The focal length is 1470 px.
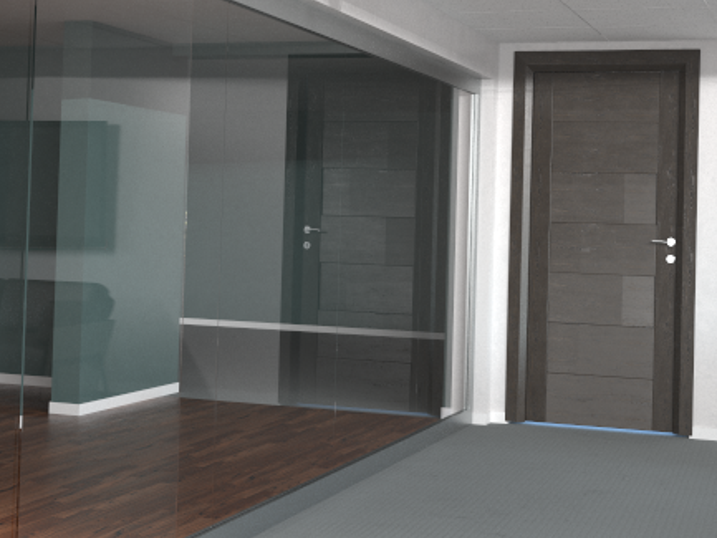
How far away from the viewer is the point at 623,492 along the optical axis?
256 inches

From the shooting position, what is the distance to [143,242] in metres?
4.40

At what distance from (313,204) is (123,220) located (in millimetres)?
1664

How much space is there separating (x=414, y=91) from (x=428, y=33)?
0.31 m

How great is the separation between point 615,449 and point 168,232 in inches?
152

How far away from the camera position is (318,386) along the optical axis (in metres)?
5.99

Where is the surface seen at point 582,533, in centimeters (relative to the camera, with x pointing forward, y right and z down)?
(561, 83, 98)

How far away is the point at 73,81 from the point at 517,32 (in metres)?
4.46

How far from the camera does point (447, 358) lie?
26.2ft

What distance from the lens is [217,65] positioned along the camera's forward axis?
16.0 feet

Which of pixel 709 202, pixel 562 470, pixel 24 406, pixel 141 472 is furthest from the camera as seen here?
pixel 709 202

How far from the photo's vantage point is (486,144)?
8447mm

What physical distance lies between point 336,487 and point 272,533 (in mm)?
858

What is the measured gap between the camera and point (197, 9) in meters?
4.70

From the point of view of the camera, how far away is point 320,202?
19.4 ft

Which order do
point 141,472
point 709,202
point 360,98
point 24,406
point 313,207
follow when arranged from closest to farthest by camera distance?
1. point 24,406
2. point 141,472
3. point 313,207
4. point 360,98
5. point 709,202

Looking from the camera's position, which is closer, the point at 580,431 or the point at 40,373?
the point at 40,373

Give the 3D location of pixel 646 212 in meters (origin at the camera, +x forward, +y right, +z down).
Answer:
(8.36, 1.61, -0.32)

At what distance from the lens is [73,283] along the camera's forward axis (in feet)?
13.1

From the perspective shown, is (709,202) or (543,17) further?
(709,202)

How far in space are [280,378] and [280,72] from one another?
3.78 feet

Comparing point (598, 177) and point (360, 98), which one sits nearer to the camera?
point (360, 98)

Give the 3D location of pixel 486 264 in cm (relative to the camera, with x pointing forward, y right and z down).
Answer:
(846, 72, -3)
